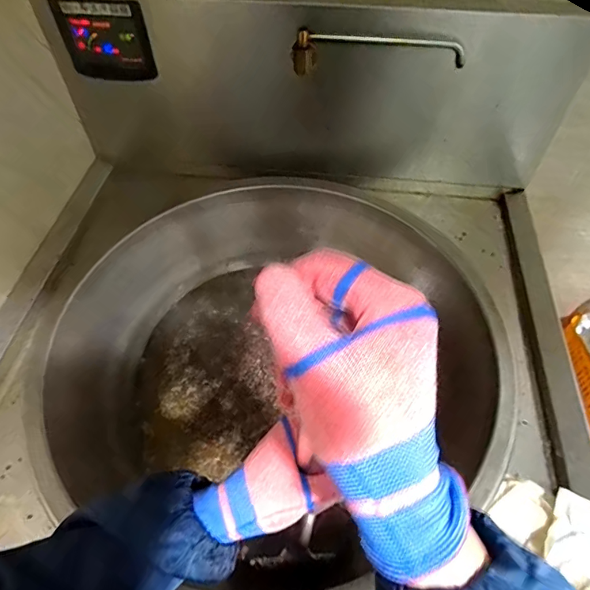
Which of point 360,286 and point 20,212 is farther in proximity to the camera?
point 20,212

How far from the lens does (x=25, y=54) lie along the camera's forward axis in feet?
2.487

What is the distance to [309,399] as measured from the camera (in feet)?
0.555

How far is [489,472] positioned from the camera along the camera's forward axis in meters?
0.612

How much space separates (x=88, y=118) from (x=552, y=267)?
1.196m

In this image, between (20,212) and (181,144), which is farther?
(181,144)

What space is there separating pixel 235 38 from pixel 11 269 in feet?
1.883

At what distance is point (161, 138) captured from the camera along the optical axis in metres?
0.909

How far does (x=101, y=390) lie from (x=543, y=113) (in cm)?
119.5

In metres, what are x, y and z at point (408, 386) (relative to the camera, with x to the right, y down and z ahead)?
(0.044, 0.035, 0.171)

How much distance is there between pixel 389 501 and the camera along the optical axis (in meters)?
0.173

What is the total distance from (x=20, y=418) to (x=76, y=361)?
0.122 metres

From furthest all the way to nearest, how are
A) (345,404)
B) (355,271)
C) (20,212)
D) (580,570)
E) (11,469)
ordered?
(580,570) > (20,212) > (11,469) > (355,271) > (345,404)

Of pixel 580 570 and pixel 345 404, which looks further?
pixel 580 570

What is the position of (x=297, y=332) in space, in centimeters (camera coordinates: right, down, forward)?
(0.1, 1.5, 17.2)

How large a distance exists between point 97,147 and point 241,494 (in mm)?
842

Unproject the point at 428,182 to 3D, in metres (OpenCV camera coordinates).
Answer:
(0.300, -0.253, 0.997)

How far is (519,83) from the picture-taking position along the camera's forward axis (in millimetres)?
1097

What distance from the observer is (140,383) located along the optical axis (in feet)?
2.765

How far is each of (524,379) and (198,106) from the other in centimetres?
78.8

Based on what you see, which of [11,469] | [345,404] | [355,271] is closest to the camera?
[345,404]

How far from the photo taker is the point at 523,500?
61.6 cm

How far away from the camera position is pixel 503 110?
1138 mm
